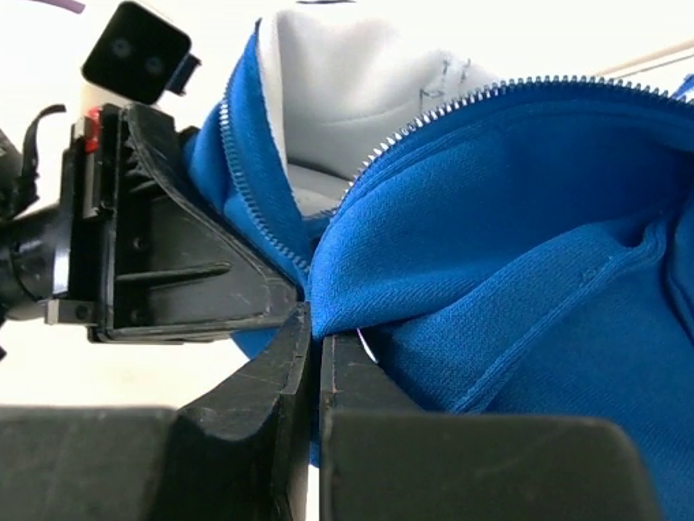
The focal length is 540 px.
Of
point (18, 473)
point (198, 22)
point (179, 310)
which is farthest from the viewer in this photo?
point (198, 22)

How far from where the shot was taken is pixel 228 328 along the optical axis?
204 millimetres

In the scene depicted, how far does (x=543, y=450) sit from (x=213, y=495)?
0.030m

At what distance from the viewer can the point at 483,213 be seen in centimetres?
14.9

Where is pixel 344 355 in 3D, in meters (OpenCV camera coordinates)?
(-0.001, 0.019, 0.107)

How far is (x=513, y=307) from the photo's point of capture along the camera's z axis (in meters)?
0.132

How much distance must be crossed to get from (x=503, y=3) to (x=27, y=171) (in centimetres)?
63.5

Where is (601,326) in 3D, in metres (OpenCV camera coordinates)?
(0.069, 0.018, 0.146)

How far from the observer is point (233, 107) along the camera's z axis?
0.529 feet

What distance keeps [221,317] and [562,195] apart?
0.419 ft

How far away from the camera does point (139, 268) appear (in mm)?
227

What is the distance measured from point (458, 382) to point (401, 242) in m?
0.037

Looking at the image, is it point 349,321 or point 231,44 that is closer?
point 349,321

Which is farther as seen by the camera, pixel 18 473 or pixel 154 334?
pixel 154 334

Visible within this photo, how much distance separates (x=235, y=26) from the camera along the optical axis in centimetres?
80.8

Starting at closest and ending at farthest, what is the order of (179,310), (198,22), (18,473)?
(18,473)
(179,310)
(198,22)

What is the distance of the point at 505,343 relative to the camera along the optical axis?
12.9 centimetres

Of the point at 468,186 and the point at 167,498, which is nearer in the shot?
the point at 167,498

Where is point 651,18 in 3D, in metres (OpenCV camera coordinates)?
(0.339, -0.270, 0.595)

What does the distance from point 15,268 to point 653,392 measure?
0.273 meters

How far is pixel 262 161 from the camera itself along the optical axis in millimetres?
164

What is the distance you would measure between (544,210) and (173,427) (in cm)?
14.0

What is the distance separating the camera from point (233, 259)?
0.676 feet
